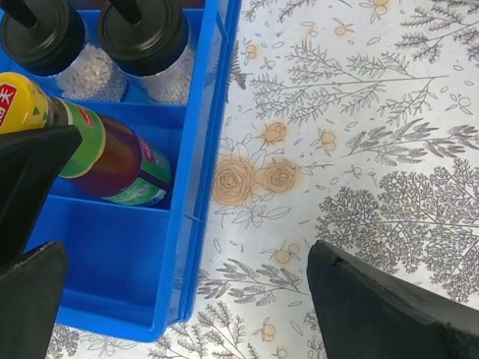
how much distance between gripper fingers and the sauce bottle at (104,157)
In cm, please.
11.6 centimeters
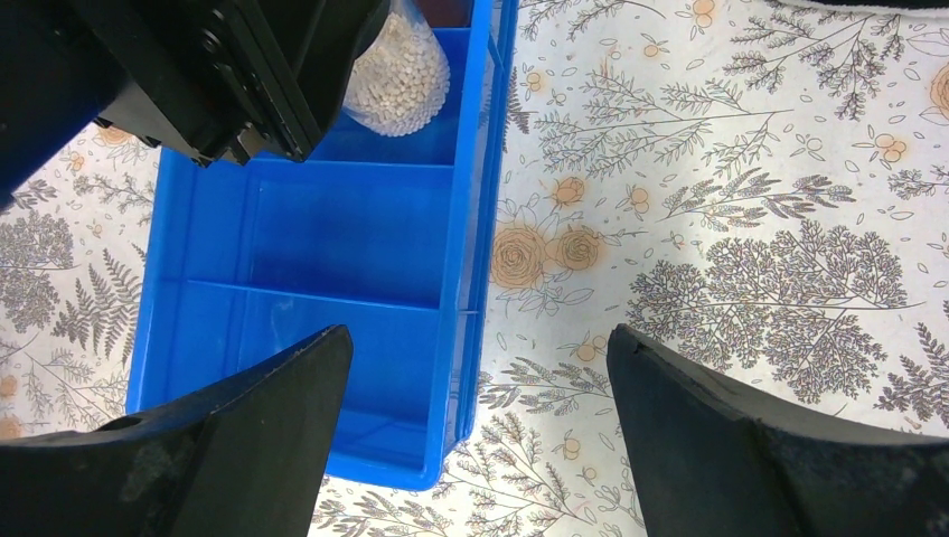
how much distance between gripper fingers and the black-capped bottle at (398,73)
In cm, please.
14.2 centimeters
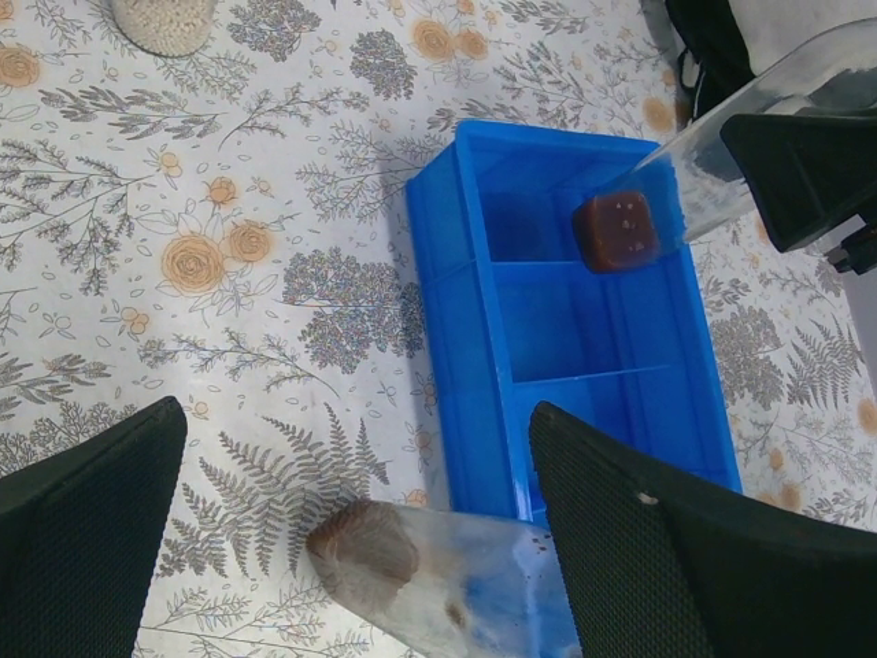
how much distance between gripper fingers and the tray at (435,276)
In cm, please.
28.2 centimeters
